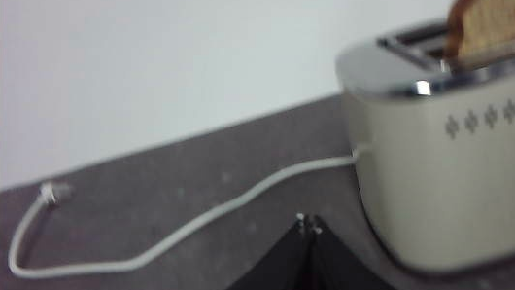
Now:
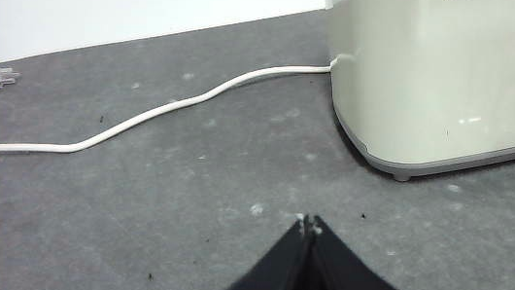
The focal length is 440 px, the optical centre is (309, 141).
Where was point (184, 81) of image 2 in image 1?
[223, 183]
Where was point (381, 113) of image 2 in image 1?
[409, 226]
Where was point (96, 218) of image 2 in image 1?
out of view
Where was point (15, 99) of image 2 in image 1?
[73, 215]
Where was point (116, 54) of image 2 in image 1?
[158, 157]
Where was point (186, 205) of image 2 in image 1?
out of view
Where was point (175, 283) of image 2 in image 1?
out of view
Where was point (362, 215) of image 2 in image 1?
out of view
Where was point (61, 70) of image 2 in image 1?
[111, 180]
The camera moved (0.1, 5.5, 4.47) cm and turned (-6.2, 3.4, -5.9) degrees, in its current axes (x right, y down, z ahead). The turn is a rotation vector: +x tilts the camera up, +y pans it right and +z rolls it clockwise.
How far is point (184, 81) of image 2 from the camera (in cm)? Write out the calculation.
In image 1: (223, 183)
Lens distortion: small
Corrected for the turn = (223, 183) rotated by (6.2, -3.4, 5.9) degrees = (194, 125)
Shift in y = 125 − 81 = 44 px
Pixels from centre = 125 − 141 = -16 px
Depth = (focal length × move down − pixels from centre × move ahead) / shift = (440 × 5.5 − (-16) × 4.47) / 44 = (2420 − (-71.52)) / 44 = 2491.52 / 44 = 56.6 cm
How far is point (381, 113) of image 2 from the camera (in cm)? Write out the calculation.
In image 1: (409, 226)
Lens distortion: small
Corrected for the turn = (409, 226) rotated by (6.2, -3.4, 5.9) degrees = (374, 185)
Shift in y = 185 − 113 = 72 px
Pixels from centre = 185 − 141 = 44 px
Depth = (focal length × move down − pixels from centre × move ahead) / shift = (440 × 5.5 − 44 × 4.47) / 72 = (2420 − 196.68) / 72 = 2223.32 / 72 = 30.9 cm
